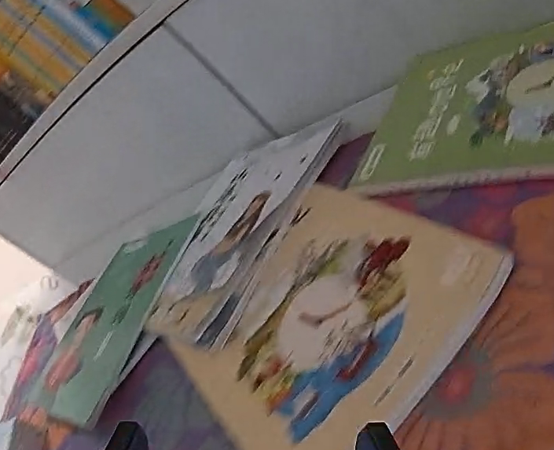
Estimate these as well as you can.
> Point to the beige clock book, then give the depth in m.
338,343, 0.256m
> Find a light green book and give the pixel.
526,100
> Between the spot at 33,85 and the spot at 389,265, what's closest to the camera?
spot at 389,265
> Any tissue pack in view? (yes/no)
No
